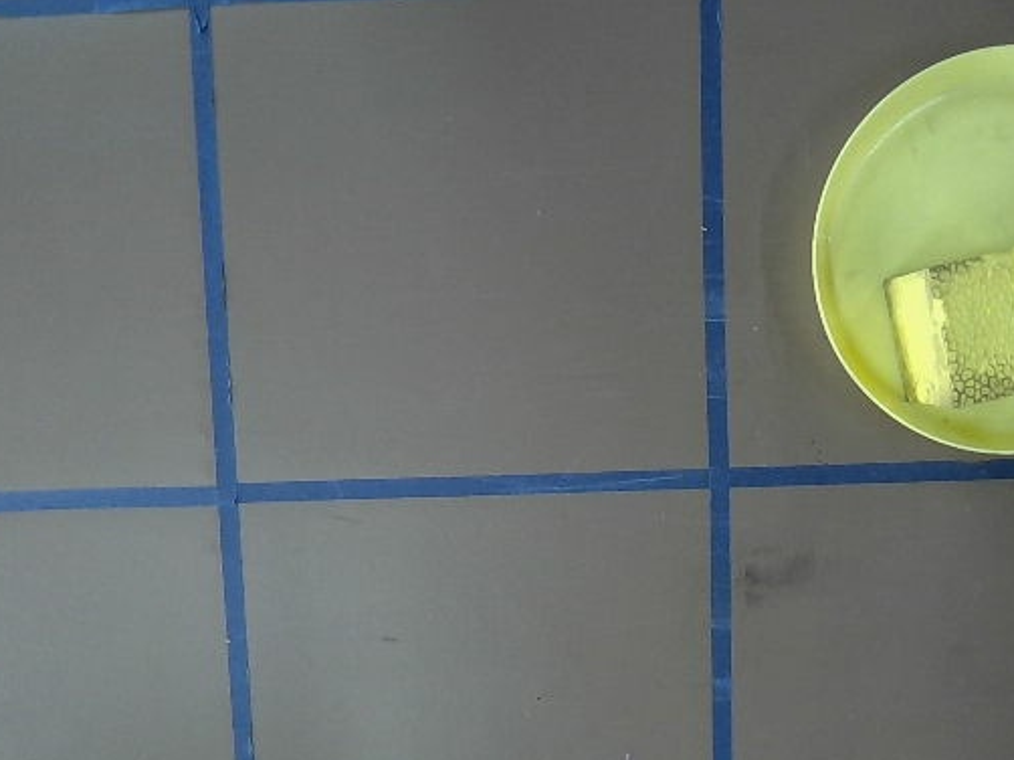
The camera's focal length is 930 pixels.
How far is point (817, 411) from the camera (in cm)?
45.2
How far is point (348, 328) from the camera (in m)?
0.451
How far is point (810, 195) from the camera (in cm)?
44.2
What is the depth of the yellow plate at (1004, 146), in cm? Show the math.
Actual size ≈ 18.4 cm
Edge pixels: (1012, 45), (1012, 451)
Apparent size = 451 - 45 = 406 px
Depth = focal length · actual size / apparent size = 930 · 18.4 / 406 = 42.1 cm
